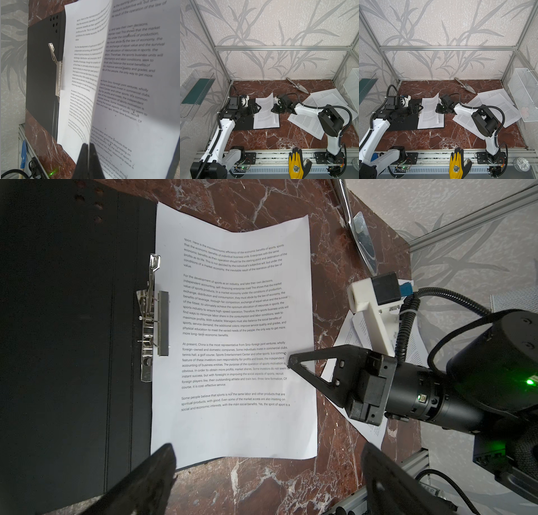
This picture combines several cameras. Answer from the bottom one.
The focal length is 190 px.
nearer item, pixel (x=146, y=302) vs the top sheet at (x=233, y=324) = Pixel (x=146, y=302)
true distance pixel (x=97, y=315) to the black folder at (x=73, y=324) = 21 millimetres
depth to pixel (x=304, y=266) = 281 millimetres
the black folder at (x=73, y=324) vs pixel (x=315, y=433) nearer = The black folder at (x=73, y=324)
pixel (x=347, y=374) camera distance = 212 millimetres
